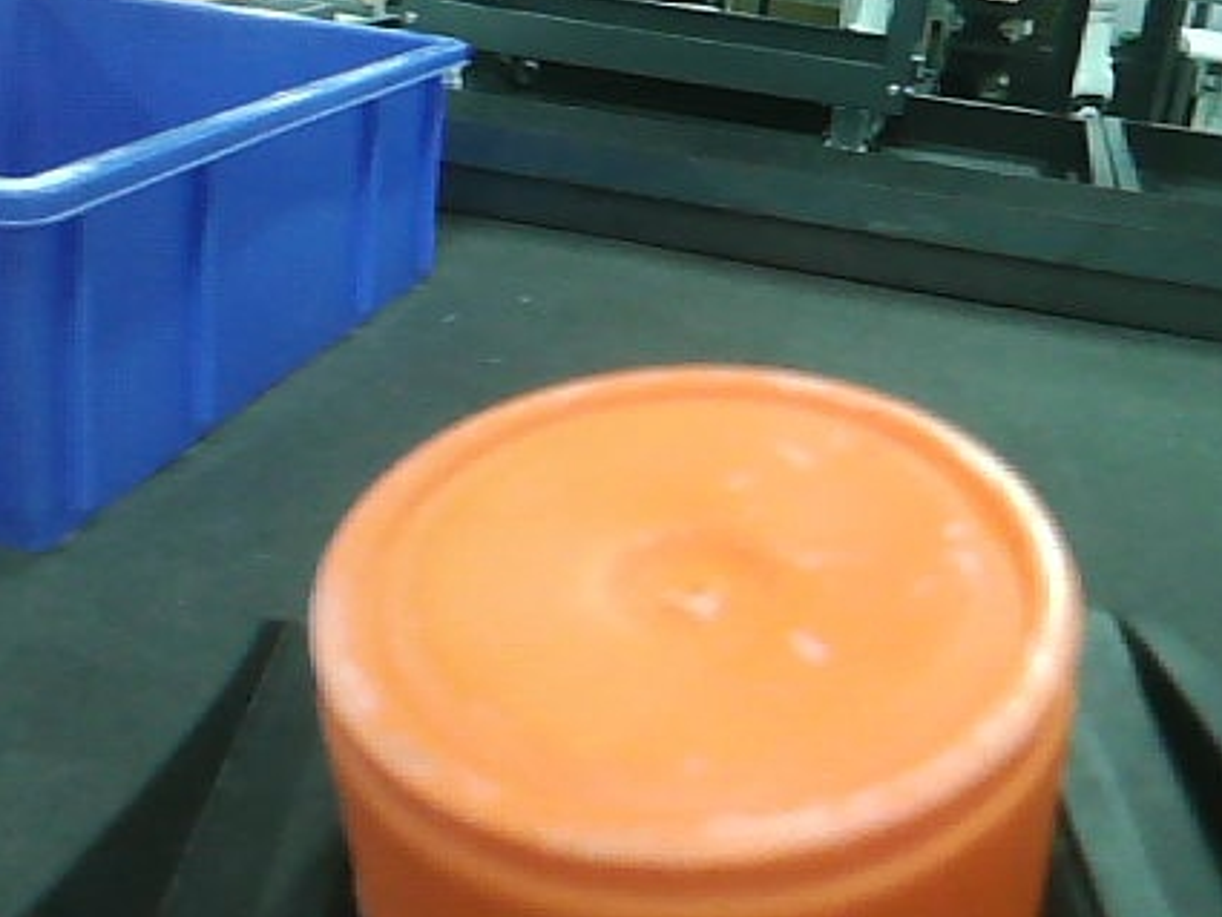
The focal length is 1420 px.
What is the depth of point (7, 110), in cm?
100.6
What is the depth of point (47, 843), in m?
0.477
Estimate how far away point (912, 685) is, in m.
0.077
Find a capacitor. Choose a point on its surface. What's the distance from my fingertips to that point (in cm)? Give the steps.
Where the fingertips would meet: pixel (687, 673), depth ≈ 12.0 cm
Capacitor: pixel (694, 630), depth ≈ 8.2 cm
Forward = object depth − fingertip depth = 8.2 − 12.0 = -3.8 cm
Right of the fingertips ≈ 0.0 cm
Down from the fingertips ≈ -1.2 cm
Straight-line distance = √(forward² + right² + down²) = √((-3.8)² + 0.0² + (-1.2)²) = 4.0 cm
